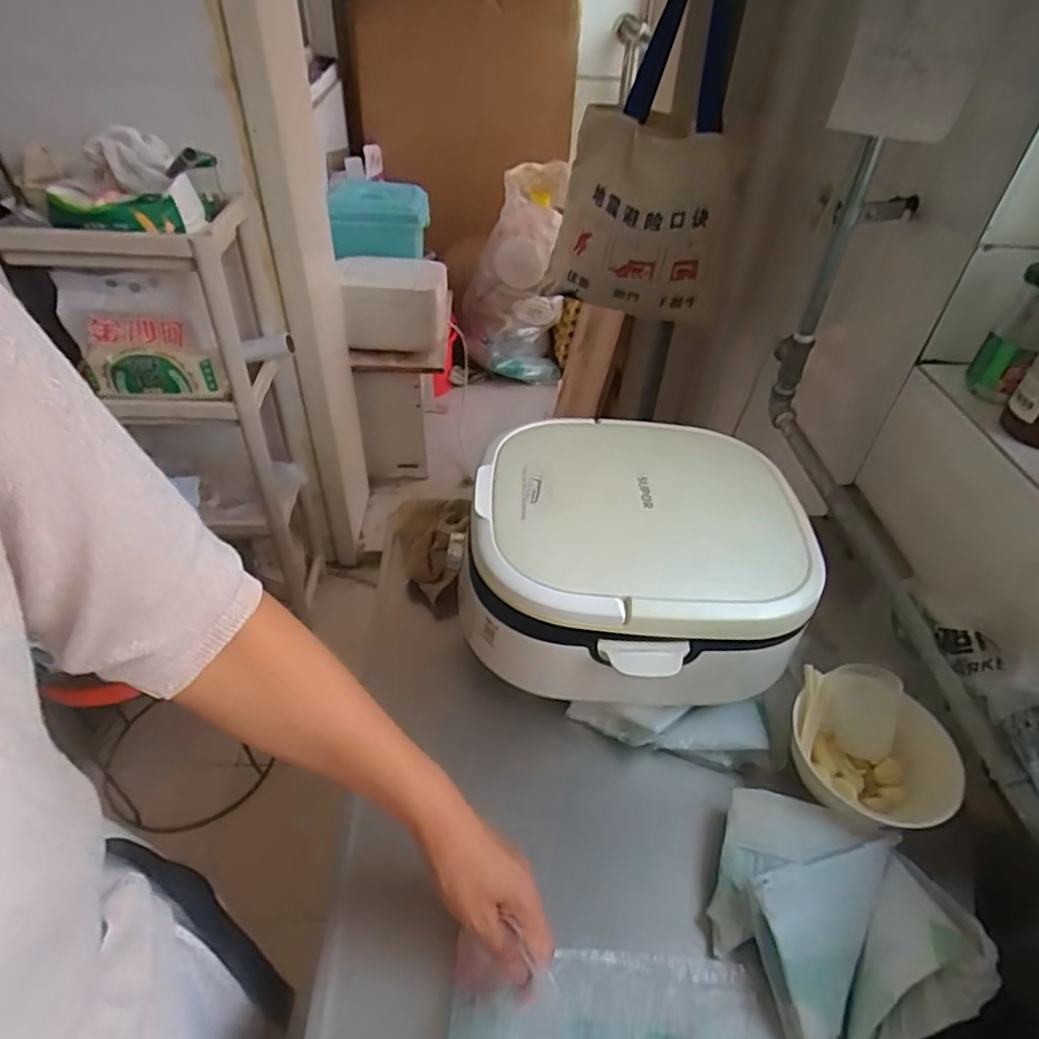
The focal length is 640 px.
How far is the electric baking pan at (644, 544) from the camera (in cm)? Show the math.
Endpoints: (459, 576), (827, 576)
Actual size ≈ 36.2 cm
Size in pixels = 827 − 459 = 368 px
Distance = focal length × actual size ÷ size in pixels = 640 × 36.2 ÷ 368 = 63.0 cm
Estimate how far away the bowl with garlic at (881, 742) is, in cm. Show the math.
Endpoints: (791, 757), (961, 757)
Actual size ≈ 14.6 cm
Size in pixels = 961 − 791 = 170 px
Distance = focal length × actual size ÷ size in pixels = 640 × 14.6 ÷ 170 = 55.0 cm
